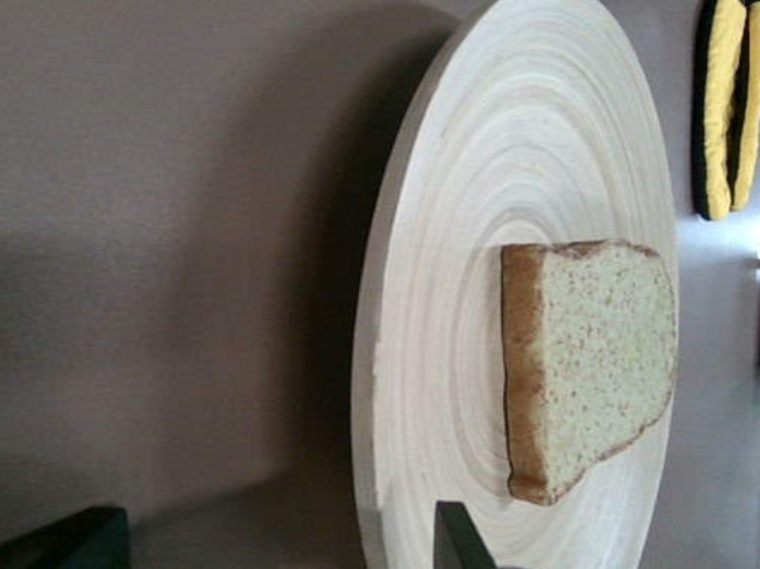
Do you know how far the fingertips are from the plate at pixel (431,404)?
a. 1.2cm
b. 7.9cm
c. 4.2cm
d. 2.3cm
b
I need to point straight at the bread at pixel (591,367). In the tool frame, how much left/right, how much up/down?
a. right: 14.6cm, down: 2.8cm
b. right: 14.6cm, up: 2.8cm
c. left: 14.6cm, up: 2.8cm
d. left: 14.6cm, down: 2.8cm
b
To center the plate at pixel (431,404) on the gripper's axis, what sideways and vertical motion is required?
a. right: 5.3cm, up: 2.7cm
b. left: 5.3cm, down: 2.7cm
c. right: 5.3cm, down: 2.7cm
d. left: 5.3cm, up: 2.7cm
a
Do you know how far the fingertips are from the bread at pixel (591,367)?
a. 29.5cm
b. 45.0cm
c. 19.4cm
c
